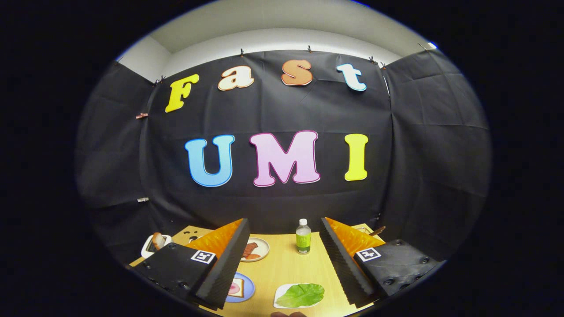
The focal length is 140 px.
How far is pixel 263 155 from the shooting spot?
758mm

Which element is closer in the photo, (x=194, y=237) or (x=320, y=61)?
(x=194, y=237)

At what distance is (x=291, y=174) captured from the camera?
0.771m

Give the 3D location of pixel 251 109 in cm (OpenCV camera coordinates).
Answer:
(-19.3, -35.2, 74.4)

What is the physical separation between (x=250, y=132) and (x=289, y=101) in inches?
11.70

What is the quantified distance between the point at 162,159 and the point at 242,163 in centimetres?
63.0

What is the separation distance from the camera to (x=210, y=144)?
2.442 feet

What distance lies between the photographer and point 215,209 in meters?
0.765

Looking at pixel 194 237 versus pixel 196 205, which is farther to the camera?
pixel 196 205

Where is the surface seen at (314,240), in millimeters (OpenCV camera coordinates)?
(148, 449, 641)

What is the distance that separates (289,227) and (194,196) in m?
0.633

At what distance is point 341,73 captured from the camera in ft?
2.487

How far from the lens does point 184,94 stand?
718 mm

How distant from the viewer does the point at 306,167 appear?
0.772m

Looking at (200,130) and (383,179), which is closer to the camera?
(200,130)

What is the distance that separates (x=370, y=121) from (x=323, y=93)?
0.371m

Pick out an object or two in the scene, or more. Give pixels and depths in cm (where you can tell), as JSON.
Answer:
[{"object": "white tray", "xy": [279, 293]}, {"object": "blue plate", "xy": [249, 286]}, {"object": "toaster", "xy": [152, 248]}, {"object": "bottle", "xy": [303, 236], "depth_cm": 49.4}, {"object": "wooden table", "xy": [286, 268], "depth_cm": 42.3}]

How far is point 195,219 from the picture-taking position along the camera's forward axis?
78.4cm
